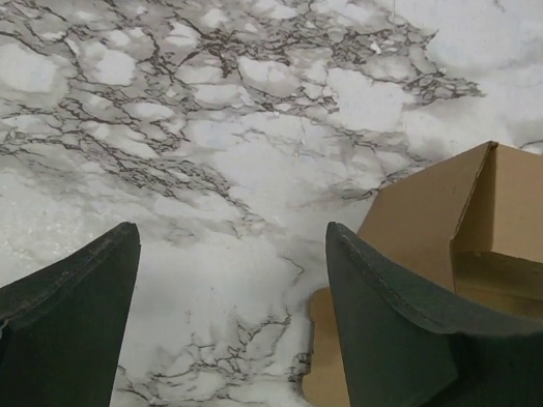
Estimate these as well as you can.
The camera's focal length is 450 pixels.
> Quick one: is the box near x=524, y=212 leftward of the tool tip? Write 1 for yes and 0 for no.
0
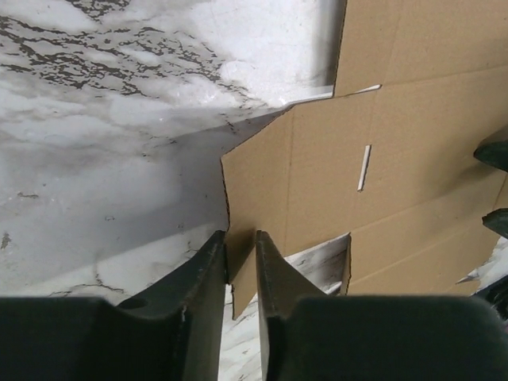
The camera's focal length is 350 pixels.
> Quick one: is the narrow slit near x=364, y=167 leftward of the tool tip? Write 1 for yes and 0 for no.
0
